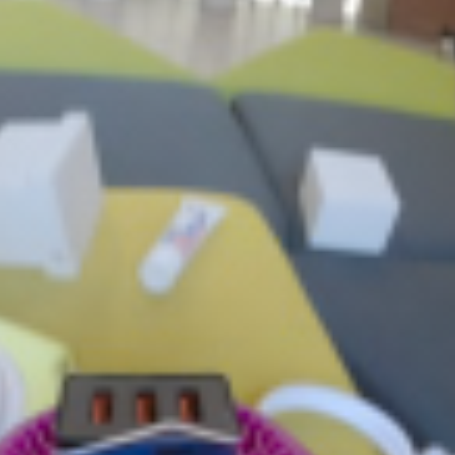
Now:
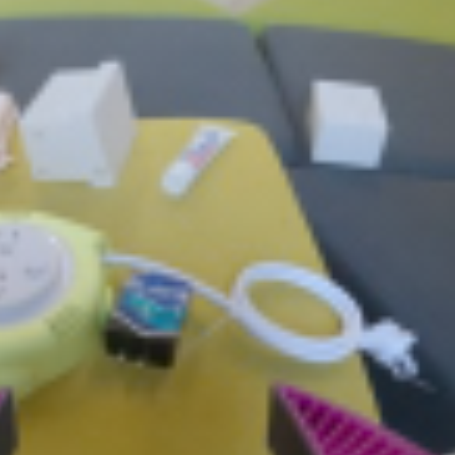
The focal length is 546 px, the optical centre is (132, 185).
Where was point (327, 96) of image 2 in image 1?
[327, 168]
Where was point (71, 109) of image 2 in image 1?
[25, 171]
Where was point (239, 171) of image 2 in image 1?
[236, 260]
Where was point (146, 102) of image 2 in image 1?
[114, 169]
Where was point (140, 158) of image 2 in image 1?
[110, 241]
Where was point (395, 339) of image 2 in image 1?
out of view
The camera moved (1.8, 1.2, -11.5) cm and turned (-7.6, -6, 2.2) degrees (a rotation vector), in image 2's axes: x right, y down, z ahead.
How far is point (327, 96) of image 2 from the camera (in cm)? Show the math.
Same point in image 1: (327, 168)
Lens distortion: too large to triangulate
Depth by eye ≈ 61.6 cm
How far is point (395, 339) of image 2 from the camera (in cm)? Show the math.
Same point in image 1: out of view, so can't triangulate
Depth by eye ≈ 35.8 cm
